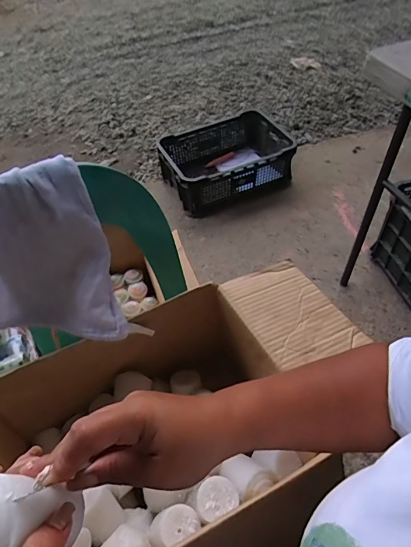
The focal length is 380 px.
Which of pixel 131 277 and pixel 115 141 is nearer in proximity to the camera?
pixel 131 277

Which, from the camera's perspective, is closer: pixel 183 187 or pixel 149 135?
pixel 183 187

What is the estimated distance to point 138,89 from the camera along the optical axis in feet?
7.75

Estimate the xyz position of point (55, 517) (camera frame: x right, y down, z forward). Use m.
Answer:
(-0.092, 0.149, 0.235)

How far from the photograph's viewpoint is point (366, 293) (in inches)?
53.95

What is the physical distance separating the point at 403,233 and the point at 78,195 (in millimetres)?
1058

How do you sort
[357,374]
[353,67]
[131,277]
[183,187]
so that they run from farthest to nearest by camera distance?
[353,67] > [183,187] > [131,277] > [357,374]

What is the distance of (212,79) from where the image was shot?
7.952 ft

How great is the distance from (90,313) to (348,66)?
103.99 inches

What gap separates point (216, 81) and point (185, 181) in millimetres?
1256

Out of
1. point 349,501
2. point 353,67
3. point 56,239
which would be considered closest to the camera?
point 349,501

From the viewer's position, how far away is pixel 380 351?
351 millimetres

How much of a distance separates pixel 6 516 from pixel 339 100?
8.038 feet

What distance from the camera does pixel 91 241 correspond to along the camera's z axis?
0.53 m

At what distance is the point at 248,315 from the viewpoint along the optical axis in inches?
20.84

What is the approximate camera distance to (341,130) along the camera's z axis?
6.700 ft

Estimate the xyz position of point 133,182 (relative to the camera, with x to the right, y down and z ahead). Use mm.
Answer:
(-100, -127, 536)

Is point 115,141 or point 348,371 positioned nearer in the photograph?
point 348,371

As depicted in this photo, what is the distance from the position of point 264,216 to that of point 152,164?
2.167 ft

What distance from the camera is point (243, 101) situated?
221.4cm

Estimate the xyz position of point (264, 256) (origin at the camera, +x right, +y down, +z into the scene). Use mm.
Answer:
(229, -64, 1485)

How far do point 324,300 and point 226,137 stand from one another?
1.53 m

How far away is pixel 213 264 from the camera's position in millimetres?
1457
